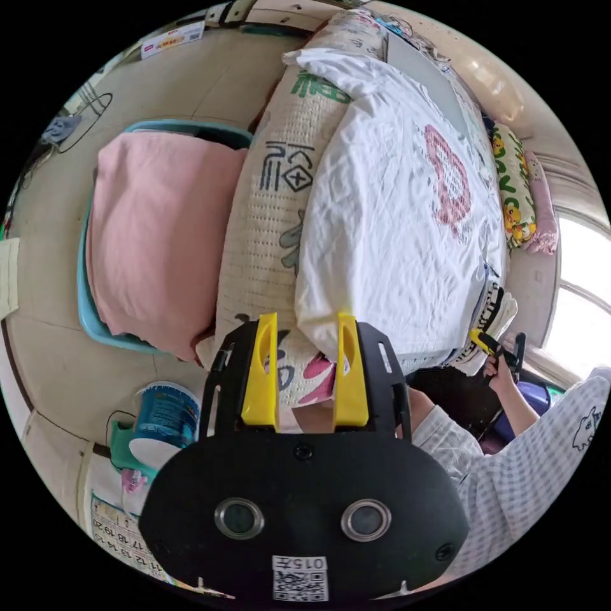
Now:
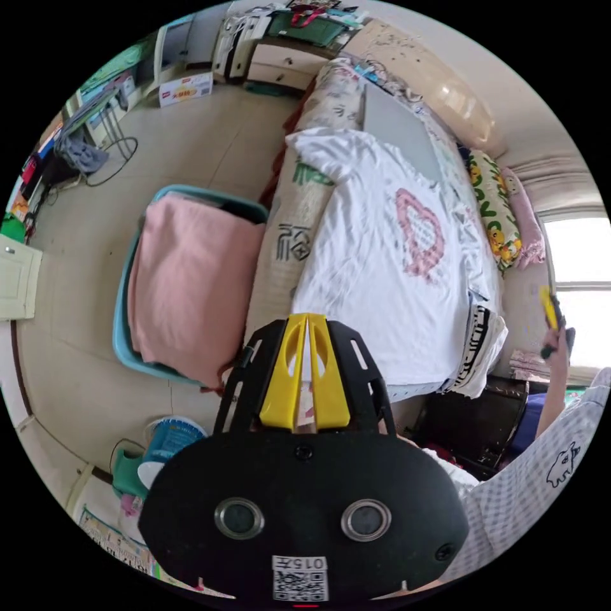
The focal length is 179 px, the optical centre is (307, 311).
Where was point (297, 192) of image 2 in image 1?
[296, 104]
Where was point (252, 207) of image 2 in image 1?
[234, 133]
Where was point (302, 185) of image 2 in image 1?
[304, 97]
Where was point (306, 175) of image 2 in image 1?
[311, 88]
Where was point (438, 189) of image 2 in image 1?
[466, 143]
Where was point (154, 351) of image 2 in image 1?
[120, 322]
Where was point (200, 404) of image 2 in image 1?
[183, 367]
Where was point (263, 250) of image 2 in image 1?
[242, 178]
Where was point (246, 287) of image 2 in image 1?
[220, 232]
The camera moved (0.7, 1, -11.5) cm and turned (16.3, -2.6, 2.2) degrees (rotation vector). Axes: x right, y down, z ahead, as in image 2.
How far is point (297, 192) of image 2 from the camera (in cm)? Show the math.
Match in image 1: (296, 104)
Lens distortion: too large to triangulate
Depth by eye ~ 35.4 cm
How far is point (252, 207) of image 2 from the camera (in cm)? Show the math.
Match in image 1: (234, 133)
Lens distortion: too large to triangulate
Depth by eye ~ 52.2 cm
